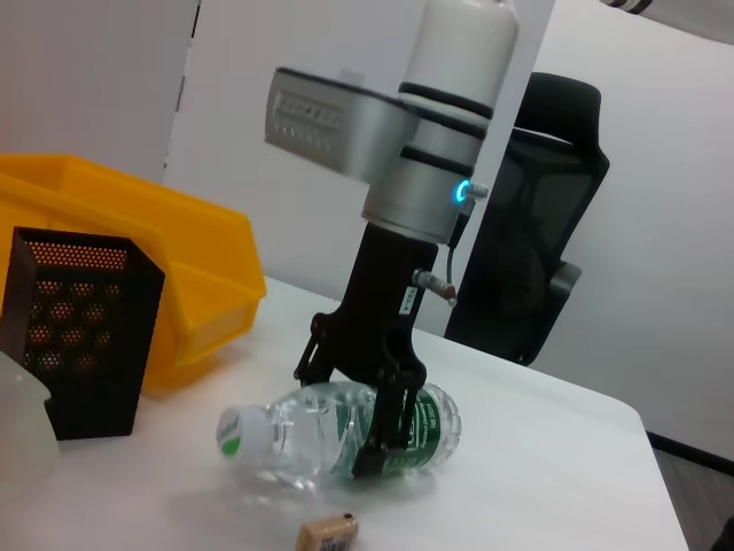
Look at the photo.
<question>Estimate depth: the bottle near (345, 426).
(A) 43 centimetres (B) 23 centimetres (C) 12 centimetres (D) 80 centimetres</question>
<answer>A</answer>
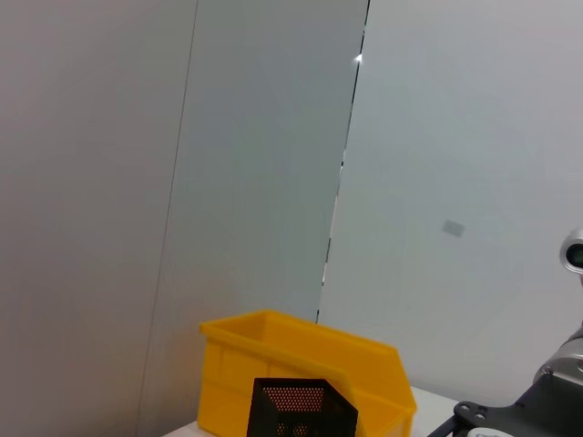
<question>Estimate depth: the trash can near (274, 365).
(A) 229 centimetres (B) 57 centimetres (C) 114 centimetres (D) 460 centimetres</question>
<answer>B</answer>
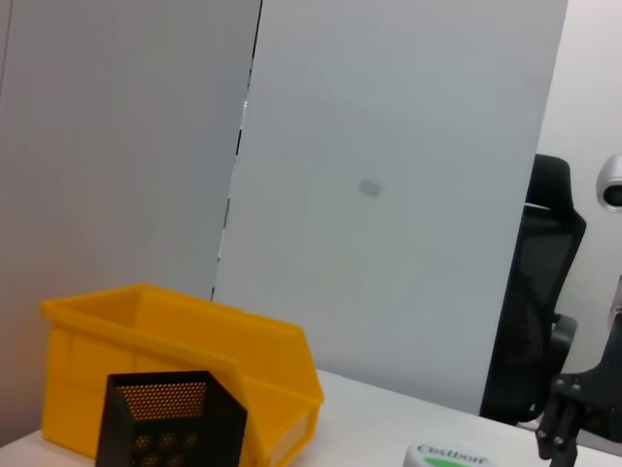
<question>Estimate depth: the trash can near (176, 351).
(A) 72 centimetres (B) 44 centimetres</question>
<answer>B</answer>
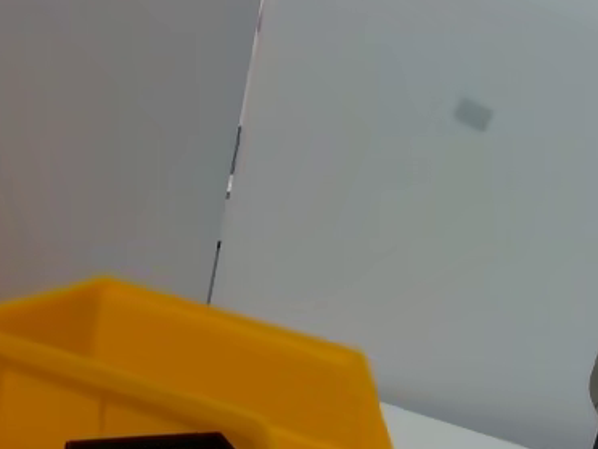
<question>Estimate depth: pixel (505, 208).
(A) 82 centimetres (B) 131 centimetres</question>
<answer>A</answer>
